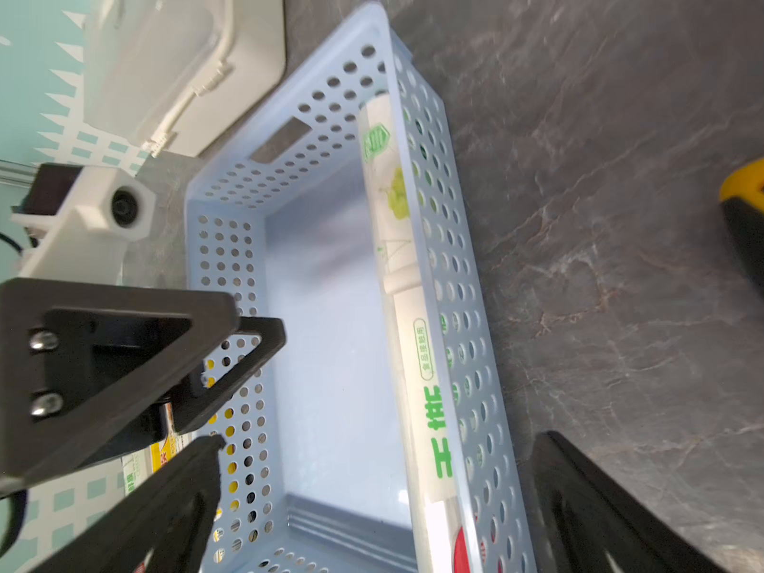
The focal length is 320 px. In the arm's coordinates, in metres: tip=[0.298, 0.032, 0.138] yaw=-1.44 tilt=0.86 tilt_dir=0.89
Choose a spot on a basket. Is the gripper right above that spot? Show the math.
Basket: at (315, 504)
Spot straight below the gripper: (456, 419)
Error right in the picture ~ -0.177 m
Error up in the picture ~ -0.118 m
Picture right, in the arm's axes = (cos(yaw), sin(yaw)) = (cos(-1.44), sin(-1.44)) = (0.130, -0.991)
Picture up, in the arm's axes = (-sin(yaw), cos(yaw)) = (0.991, 0.130)
Move = error right * picture right + error up * picture up = -0.177 * (0.130, -0.991) + (-0.118) * (0.991, 0.130) = (-0.140, 0.160) m
New position = tip + move = (0.298, 0.032) + (-0.140, 0.160) = (0.158, 0.192) m
Distance to move = sqrt((-0.140)**2 + 0.160**2) = 0.213 m
Lined up (within 0.02 m)? 0.213 >= 0.02, so no
